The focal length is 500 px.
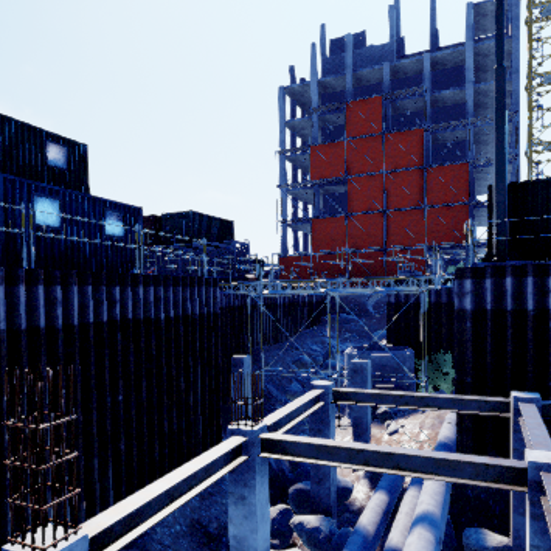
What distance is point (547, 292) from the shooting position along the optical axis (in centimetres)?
1416

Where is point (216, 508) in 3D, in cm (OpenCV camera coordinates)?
(-186, 724, 1477)

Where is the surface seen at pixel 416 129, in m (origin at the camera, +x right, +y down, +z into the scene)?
(13.90, -14.43, 52.77)

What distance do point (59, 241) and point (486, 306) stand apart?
12.4m

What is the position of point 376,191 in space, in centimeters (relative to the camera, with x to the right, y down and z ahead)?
(1027, -854, 5398)

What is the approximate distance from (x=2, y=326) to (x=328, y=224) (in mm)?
48143

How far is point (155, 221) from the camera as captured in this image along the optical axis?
35091 millimetres

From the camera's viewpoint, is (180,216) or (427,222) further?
(427,222)

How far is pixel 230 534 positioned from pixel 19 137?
13.8m

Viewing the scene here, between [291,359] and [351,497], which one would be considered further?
[291,359]

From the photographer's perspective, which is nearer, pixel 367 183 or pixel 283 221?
pixel 367 183

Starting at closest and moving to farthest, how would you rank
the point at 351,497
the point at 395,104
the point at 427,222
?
1. the point at 351,497
2. the point at 427,222
3. the point at 395,104

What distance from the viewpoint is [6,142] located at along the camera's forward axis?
1544cm

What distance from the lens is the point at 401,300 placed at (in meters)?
27.3

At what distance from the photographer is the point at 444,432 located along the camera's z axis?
58.3 feet

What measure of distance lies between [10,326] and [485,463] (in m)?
9.03

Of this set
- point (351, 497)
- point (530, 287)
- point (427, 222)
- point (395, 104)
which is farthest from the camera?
point (395, 104)

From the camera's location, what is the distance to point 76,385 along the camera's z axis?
11059 millimetres

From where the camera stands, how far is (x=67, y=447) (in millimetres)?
10843

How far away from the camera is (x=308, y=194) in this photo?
205 ft

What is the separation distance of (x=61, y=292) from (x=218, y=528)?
8051 mm

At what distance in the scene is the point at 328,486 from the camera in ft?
44.7

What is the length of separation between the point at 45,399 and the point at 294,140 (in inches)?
2265
